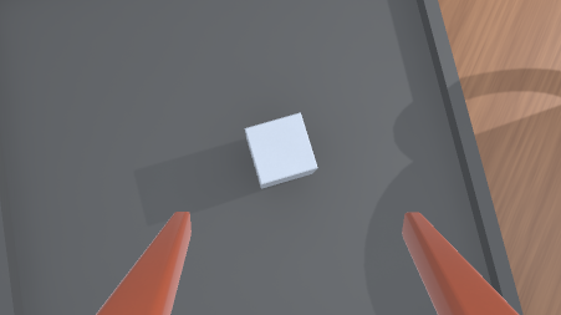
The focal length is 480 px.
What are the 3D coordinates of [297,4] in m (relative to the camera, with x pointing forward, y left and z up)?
(0.240, -0.009, 0.077)

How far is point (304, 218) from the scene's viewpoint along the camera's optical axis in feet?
0.74

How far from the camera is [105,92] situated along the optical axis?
0.756 feet

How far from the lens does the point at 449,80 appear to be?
0.752 feet

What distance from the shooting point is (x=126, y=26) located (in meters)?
0.23

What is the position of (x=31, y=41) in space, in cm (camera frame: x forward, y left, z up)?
(23.2, 12.2, 5.7)

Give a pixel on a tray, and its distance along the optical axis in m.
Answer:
(161, 120), 0.230 m

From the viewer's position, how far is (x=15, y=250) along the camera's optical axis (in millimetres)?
218

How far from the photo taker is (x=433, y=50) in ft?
0.77

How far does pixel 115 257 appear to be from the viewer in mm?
220

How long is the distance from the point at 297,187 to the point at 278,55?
0.216 ft

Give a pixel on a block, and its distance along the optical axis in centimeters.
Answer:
(280,150), 20.4 centimeters

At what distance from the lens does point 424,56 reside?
23.9cm
